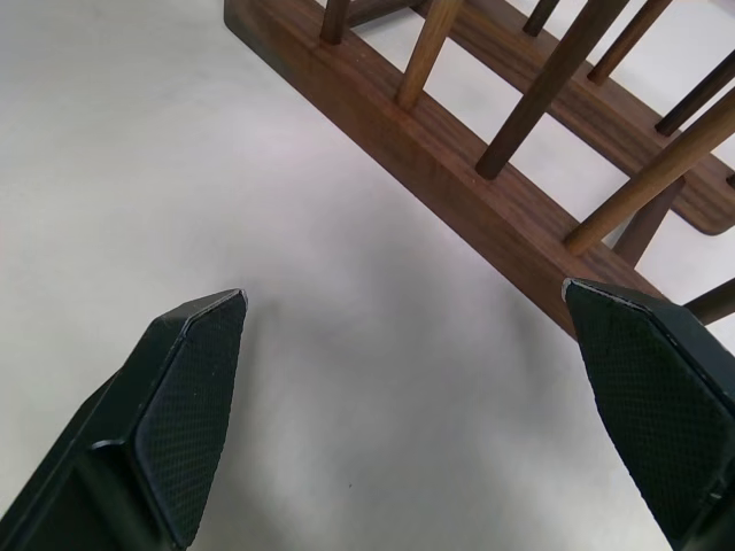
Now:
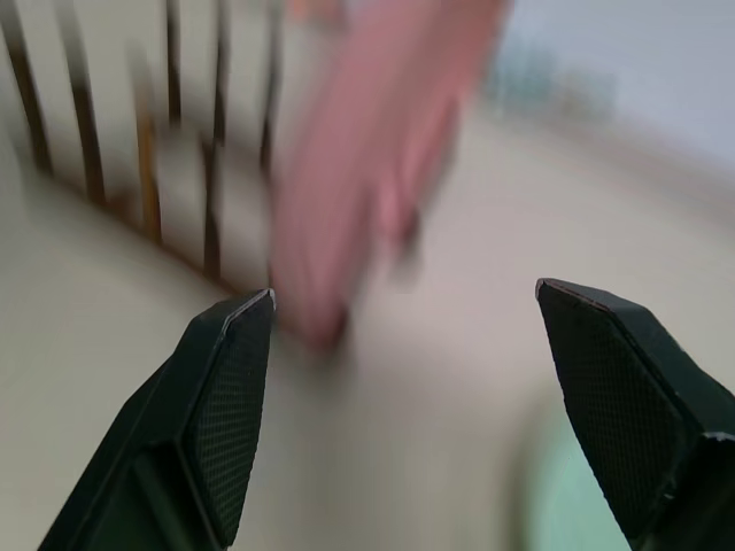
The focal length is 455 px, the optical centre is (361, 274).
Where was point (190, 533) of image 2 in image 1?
on the gripper
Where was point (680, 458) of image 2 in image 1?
on the gripper
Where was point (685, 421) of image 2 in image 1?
on the gripper
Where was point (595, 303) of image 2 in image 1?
on the gripper
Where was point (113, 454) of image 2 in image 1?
on the gripper
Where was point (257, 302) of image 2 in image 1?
on the gripper
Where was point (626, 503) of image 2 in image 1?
on the gripper
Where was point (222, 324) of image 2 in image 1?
on the gripper
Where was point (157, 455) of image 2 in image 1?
on the gripper
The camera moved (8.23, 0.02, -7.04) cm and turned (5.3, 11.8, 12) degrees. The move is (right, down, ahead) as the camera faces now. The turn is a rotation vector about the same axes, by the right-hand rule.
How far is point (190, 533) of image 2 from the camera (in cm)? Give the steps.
Same point in image 1: it moves with the camera, so can't triangulate
Depth ≈ 6.4 cm
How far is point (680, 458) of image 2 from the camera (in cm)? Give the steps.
Same point in image 1: it moves with the camera, so can't triangulate
Depth ≈ 5.9 cm
